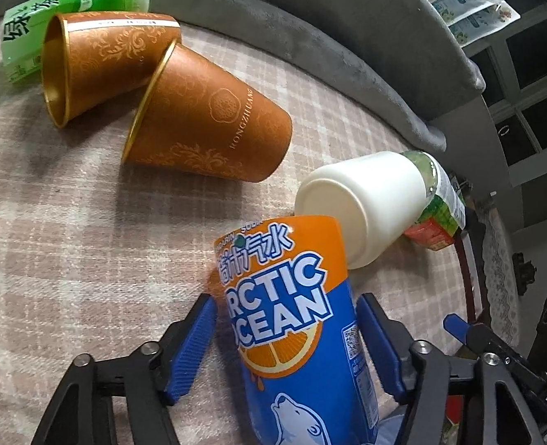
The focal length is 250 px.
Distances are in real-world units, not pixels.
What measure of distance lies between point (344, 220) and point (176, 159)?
96 millimetres

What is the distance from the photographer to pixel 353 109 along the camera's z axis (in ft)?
1.014

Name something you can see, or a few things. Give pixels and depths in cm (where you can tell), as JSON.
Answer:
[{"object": "bed", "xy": [46, 246]}, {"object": "blue-and-orange soda cup", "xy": [293, 328], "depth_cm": 8.7}, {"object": "grey headboard cushion", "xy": [334, 40], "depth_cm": 25.2}]

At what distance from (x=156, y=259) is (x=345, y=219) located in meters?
0.106

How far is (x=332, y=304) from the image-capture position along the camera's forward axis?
0.305 feet

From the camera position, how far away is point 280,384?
8.3cm

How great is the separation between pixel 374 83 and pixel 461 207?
20.0 cm

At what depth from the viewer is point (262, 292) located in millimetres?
93

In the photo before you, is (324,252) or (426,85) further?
(426,85)

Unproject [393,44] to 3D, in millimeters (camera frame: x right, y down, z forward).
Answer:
(165, -256, 265)

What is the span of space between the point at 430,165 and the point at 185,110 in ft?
0.673

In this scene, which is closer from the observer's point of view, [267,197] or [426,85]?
[267,197]

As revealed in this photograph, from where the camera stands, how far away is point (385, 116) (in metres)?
0.343

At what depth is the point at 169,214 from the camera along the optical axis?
134 millimetres

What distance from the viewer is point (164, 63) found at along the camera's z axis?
0.272 ft

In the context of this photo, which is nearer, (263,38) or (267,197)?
(267,197)

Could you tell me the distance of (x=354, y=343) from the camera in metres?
0.093

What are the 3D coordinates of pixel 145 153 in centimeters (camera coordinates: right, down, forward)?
(-5.8, -3.1, 10.1)
